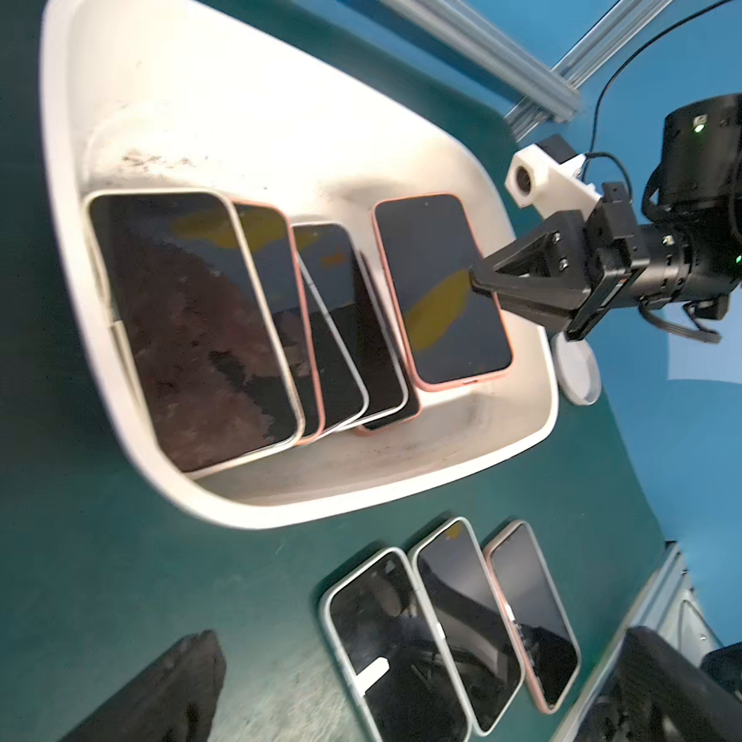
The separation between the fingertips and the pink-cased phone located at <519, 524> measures 33 centimetres.
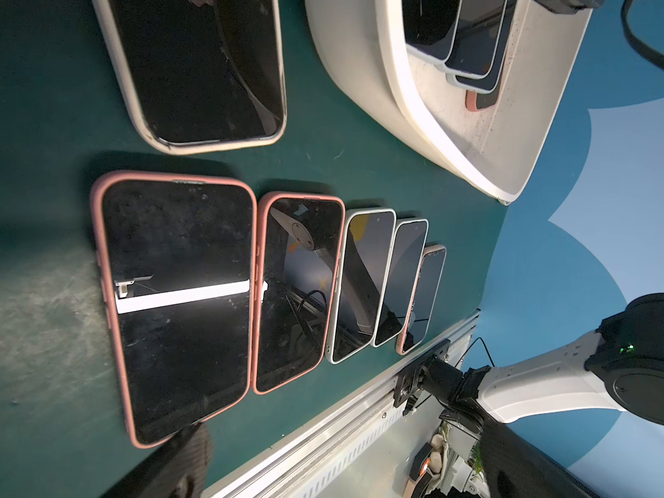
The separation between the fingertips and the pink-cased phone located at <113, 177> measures 13 centimetres.
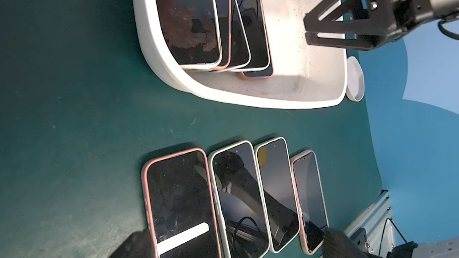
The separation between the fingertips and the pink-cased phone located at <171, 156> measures 17 centimetres.
